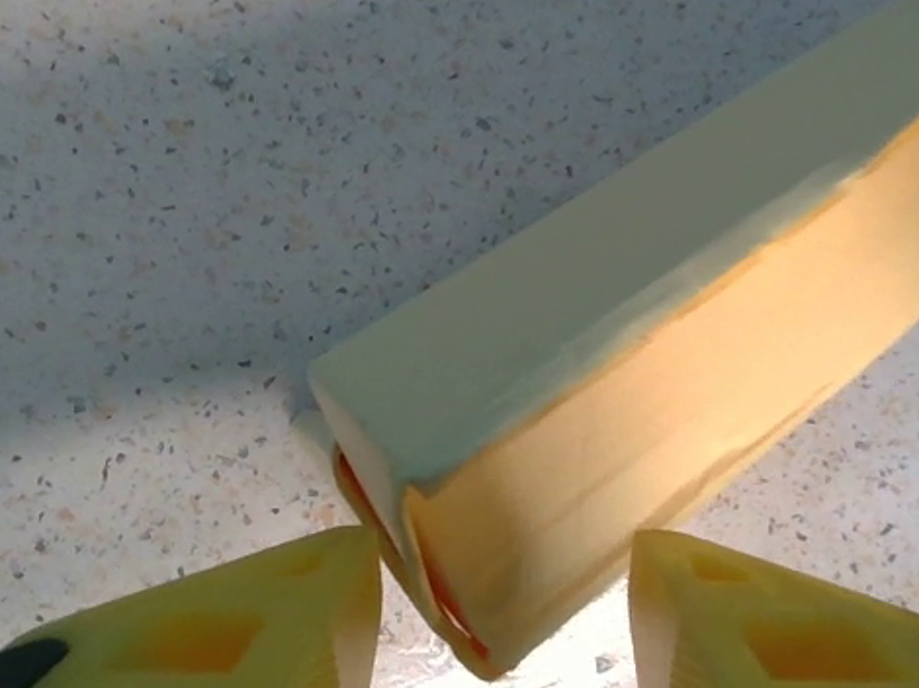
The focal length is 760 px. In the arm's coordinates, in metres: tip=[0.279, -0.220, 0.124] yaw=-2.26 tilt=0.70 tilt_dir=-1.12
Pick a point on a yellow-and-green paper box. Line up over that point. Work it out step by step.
Yellow-and-green paper box: at (710, 348)
Going straight down, the gripper lands at: (482, 554)
Error right in the image: about 0.034 m
Error up in the image: about 0.028 m
Image right, in the arm's axes = (cos(yaw), sin(yaw)) = (cos(-2.26), sin(-2.26)) = (-0.636, -0.772)
Image up, in the arm's axes = (-sin(yaw), cos(yaw)) = (0.772, -0.636)
Move = error right * image right + error up * image up = 0.034 * (-0.636, -0.772) + 0.028 * (0.772, -0.636) = (0.000, -0.044) m
Goal = tip + move = (0.279, -0.220) + (0.000, -0.044) = (0.279, -0.264) m
Length of the move = sqrt(0.000^2 + (-0.044)^2) = 0.044 m
Lined up before moving (within 0.02 m)? 0.044 >= 0.02, so no
